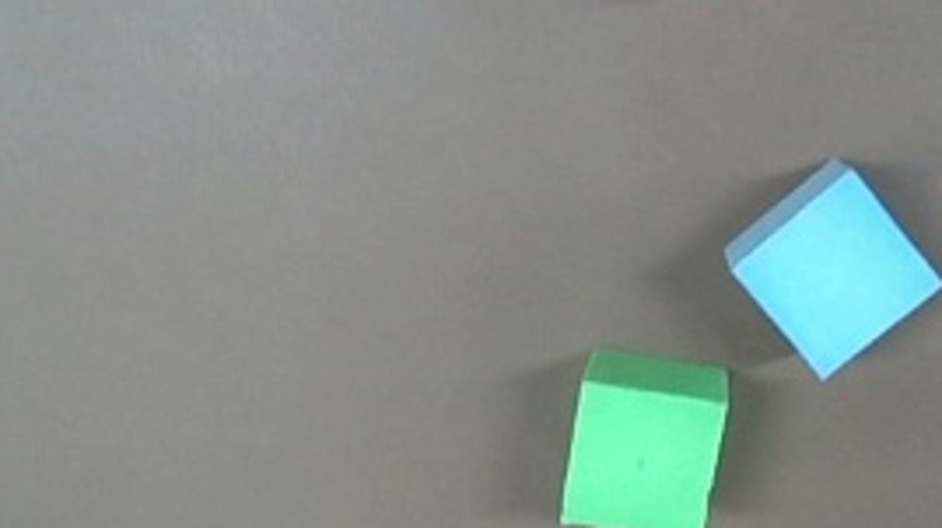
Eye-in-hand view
<question>If you scanned the image starting at its left edge, which would you reach last, the green cube at x=649, y=421 or the light blue block at x=828, y=264?</question>
<answer>the light blue block</answer>
<question>Which way must the camera pan, left or right, for the light blue block at x=828, y=264 to arrive at the middle of the frame?</question>
<answer>right</answer>
